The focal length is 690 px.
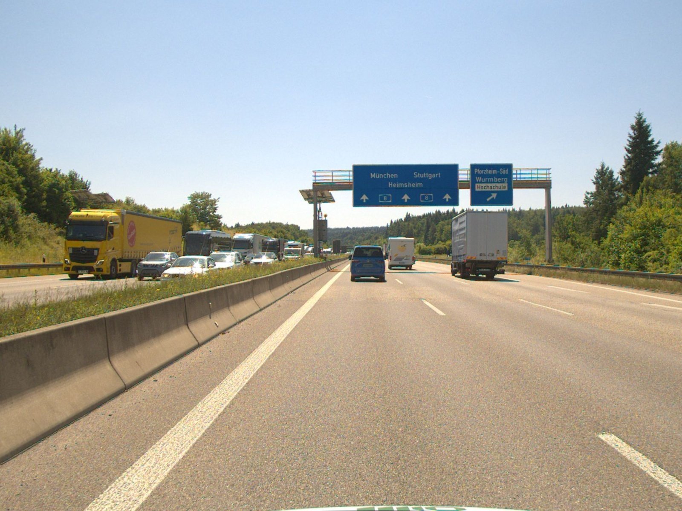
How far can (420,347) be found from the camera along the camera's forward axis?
10.9 meters

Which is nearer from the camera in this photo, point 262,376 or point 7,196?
point 262,376

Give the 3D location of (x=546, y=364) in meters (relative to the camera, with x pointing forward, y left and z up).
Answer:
(9.20, -2.77, -1.41)

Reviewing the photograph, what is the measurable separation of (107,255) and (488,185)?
33132mm

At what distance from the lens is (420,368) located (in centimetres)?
885

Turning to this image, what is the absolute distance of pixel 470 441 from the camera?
18.1 ft

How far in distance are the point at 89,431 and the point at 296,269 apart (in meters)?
24.2

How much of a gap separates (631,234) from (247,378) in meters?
44.0

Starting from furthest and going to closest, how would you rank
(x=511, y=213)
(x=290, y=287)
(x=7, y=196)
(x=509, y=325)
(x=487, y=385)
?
(x=7, y=196)
(x=511, y=213)
(x=290, y=287)
(x=509, y=325)
(x=487, y=385)

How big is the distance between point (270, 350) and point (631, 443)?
629 cm

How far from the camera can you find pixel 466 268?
43.1m

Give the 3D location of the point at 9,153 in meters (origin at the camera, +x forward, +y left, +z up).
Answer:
(60.85, 28.55, 8.44)

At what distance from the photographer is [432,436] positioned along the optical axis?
18.6ft

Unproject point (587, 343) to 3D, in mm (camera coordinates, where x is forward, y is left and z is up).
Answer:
(11370, -4129, -1406)

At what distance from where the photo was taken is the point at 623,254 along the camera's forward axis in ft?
147

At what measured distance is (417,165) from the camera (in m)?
59.8

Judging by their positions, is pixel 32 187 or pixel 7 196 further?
pixel 32 187

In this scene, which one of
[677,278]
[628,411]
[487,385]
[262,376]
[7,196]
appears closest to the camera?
[628,411]

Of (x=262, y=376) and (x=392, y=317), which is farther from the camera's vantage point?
(x=392, y=317)

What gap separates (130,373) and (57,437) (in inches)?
88.4

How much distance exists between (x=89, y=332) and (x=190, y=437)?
2049 millimetres

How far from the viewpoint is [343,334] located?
41.5ft

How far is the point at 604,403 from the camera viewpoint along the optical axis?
6.86 metres
